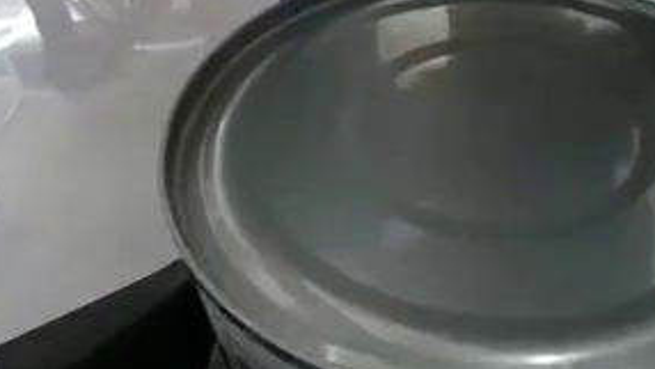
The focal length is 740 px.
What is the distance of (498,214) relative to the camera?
0.277ft

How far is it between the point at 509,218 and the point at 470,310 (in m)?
0.014

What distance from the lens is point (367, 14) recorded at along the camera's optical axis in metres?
0.112

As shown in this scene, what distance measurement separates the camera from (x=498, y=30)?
0.350ft

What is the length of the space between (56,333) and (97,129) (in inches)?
3.32

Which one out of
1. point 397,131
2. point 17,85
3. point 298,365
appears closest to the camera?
point 298,365

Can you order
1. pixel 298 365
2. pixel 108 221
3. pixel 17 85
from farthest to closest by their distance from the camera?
pixel 17 85, pixel 108 221, pixel 298 365

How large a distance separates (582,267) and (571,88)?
3.0 cm

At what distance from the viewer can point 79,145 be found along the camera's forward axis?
0.158m

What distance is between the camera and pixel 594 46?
10.0 centimetres

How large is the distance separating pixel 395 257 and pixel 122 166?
3.35 inches

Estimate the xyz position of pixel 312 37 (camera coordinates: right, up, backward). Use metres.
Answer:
(-0.002, 0.021, -0.109)

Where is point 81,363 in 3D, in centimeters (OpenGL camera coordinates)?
(-2.4, -1.8, -7.8)

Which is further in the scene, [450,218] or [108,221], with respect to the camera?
[108,221]

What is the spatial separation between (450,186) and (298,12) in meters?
0.040

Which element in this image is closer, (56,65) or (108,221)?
(108,221)

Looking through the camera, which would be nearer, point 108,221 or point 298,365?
point 298,365

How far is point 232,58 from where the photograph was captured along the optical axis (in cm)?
10.6

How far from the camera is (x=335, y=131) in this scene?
0.096 m

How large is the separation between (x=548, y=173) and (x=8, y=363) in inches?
2.42

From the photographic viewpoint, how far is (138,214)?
0.141m

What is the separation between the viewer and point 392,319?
2.99 inches

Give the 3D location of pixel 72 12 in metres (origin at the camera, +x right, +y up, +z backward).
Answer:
(-0.066, 0.045, -0.203)
